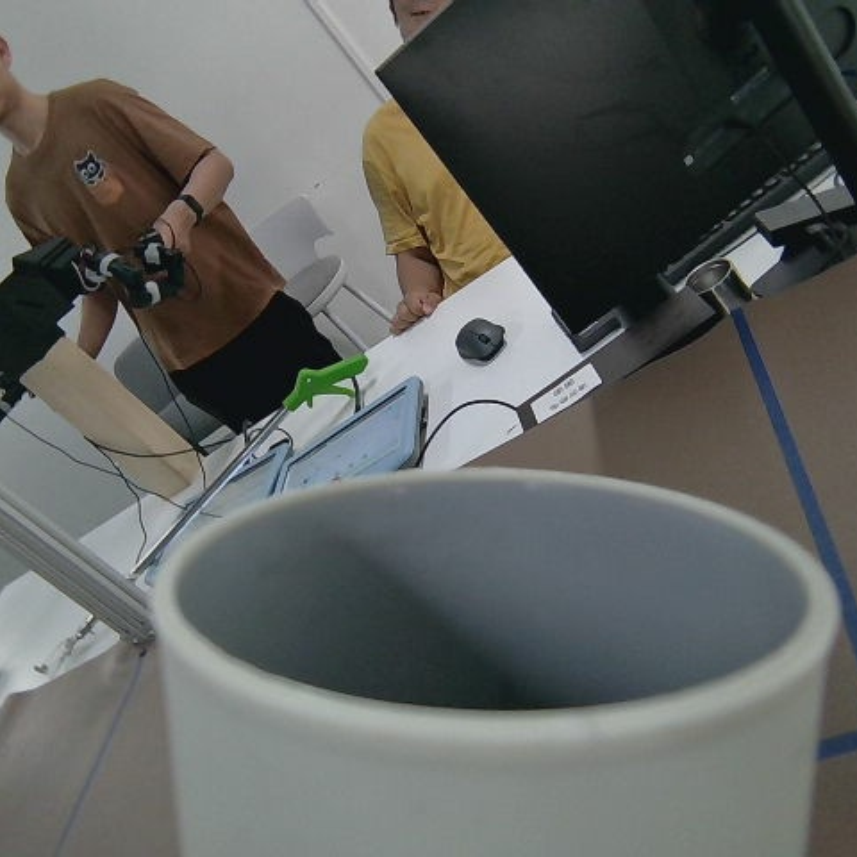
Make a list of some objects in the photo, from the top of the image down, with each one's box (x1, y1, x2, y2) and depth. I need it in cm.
white chair: [250, 196, 391, 350], 254.8 cm
small metal cup: [686, 257, 755, 316], 87.0 cm
black computer mouse: [455, 318, 505, 364], 123.7 cm
green reacher grabber: [284, 354, 368, 411], 143.1 cm

